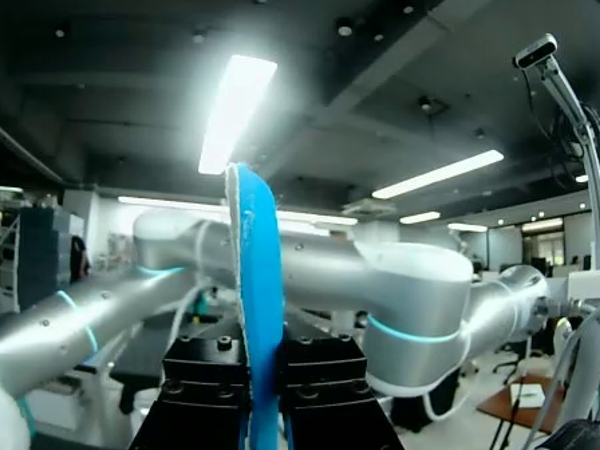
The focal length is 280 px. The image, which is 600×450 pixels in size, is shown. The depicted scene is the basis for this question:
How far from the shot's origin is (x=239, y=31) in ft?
6.487

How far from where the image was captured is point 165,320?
6.465ft

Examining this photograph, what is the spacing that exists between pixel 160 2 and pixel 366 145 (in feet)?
10.095

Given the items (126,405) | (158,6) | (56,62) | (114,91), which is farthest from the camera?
(114,91)

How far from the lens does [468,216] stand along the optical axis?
581.7 centimetres

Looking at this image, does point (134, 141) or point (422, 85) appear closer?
point (422, 85)

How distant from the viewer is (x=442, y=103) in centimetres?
274.7

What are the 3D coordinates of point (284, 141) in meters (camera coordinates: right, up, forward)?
(-0.187, 1.086, 3.576)

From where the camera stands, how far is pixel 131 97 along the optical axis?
2.714m

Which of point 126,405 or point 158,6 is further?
point 158,6

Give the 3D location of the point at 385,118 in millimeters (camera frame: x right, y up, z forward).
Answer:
(1019, 1216, 3041)

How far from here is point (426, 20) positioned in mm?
1313

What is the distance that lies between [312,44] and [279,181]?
319.9 centimetres

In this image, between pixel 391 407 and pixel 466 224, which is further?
pixel 466 224

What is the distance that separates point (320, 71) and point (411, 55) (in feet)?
3.475

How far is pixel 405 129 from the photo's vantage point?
3166 mm

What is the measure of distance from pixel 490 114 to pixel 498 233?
3.541 m

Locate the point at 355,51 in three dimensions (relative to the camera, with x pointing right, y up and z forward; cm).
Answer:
(51.9, 146.0, 206.4)

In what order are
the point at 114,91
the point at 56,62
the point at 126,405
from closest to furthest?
the point at 126,405
the point at 56,62
the point at 114,91

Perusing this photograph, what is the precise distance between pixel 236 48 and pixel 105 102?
200.0cm

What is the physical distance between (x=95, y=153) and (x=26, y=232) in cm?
384.0

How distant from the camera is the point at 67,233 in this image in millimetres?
1491

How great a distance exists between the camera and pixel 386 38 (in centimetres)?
166.4
